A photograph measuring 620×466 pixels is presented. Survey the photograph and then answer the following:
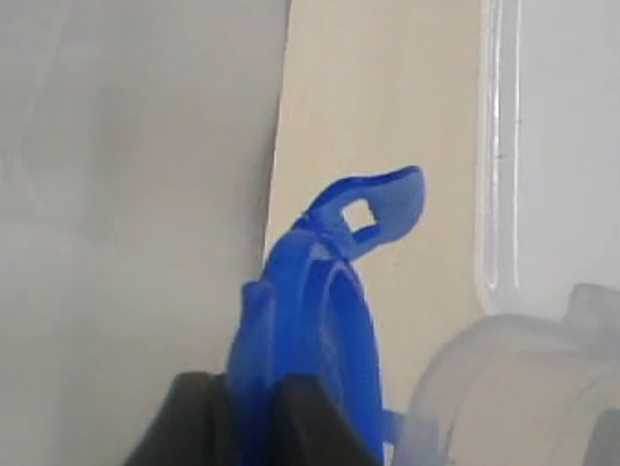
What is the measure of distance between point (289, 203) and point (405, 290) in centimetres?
15.7

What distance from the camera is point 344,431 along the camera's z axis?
0.326ft

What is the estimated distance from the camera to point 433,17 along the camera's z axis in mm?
508

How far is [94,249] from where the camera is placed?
23.00 inches

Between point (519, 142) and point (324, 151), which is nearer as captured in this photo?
point (519, 142)

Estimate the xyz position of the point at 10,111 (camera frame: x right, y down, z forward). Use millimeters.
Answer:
(-191, -77, 569)

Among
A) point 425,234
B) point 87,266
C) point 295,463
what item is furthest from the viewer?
point 87,266

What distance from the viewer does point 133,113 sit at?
0.610 meters

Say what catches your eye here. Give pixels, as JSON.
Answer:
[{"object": "clear container", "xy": [595, 452]}, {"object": "blue lid", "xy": [321, 302]}]

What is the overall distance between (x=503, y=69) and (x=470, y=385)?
15.2 cm

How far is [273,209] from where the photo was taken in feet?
2.093

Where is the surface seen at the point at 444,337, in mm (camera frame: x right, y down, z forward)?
(66, 52, 449)

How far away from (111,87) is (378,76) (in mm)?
183

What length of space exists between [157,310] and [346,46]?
0.213 metres

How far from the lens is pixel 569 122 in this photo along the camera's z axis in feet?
1.317

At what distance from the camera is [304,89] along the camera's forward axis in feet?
2.061

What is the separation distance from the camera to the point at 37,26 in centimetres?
58.5

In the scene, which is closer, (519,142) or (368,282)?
(519,142)
